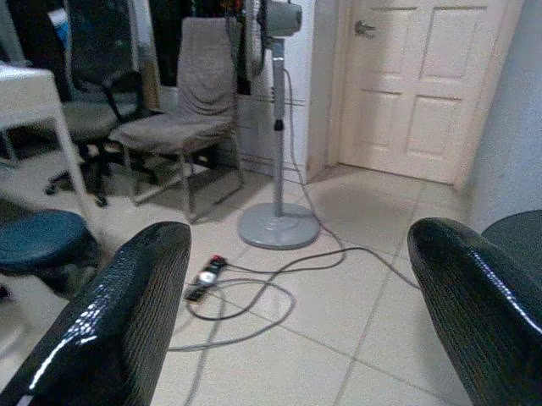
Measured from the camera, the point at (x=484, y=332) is seven centimetres away.
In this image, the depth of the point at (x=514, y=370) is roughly six centimetres.
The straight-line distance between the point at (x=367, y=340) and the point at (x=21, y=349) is one hundred centimetres.
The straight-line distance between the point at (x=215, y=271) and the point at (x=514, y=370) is one hundred twenty-four centimetres.
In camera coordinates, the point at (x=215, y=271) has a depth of one hundred twenty-six centimetres.
